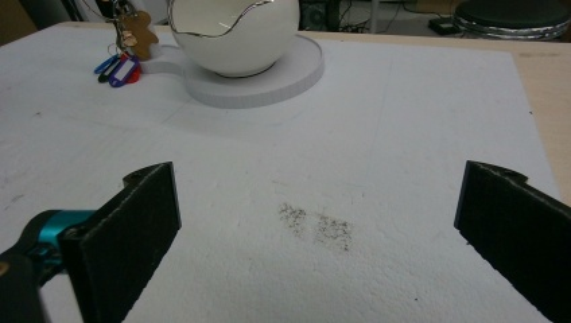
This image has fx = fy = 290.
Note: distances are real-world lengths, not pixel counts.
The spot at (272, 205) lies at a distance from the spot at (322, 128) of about 93mm.
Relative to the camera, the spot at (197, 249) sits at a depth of 185mm.
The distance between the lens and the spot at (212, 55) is 278mm.
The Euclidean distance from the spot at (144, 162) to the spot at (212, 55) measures 116mm.
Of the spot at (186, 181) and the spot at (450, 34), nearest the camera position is the spot at (186, 181).
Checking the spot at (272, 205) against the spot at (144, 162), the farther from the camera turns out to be the spot at (144, 162).
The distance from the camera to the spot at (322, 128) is 263mm.
